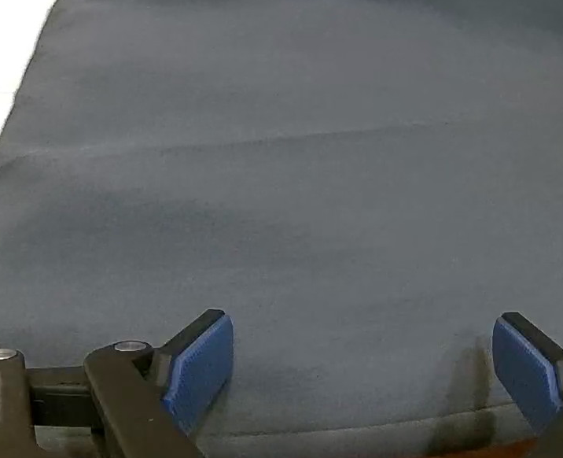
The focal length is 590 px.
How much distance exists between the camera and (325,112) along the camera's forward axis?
218 millimetres

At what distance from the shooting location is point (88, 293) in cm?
17.7

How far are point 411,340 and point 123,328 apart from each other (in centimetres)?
8.7

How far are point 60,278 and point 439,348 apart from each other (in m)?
0.120

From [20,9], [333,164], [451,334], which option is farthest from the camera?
[20,9]

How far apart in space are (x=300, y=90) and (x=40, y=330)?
129 millimetres

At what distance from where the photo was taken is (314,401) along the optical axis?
165mm

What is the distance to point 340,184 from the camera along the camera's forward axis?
0.203 meters

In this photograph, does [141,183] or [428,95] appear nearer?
[141,183]

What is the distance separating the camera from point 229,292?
0.592 feet

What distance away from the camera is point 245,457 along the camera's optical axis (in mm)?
158

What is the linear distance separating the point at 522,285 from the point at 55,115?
0.591ft

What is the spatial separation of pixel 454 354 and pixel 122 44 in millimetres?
174

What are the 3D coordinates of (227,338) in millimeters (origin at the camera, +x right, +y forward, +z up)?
(-13, 141, -27)

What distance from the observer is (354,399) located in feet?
0.542

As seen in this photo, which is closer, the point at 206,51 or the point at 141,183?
the point at 141,183

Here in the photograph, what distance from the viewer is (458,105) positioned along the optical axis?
226mm

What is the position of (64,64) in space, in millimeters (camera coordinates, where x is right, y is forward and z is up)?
(-90, 223, 65)

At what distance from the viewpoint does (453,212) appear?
20.0 cm

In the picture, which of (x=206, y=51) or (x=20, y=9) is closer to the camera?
(x=206, y=51)

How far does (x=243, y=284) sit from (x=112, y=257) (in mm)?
43

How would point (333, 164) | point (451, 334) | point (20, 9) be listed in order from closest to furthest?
point (451, 334), point (333, 164), point (20, 9)

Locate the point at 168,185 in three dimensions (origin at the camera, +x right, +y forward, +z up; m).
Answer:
(-0.038, 0.197, 0.014)
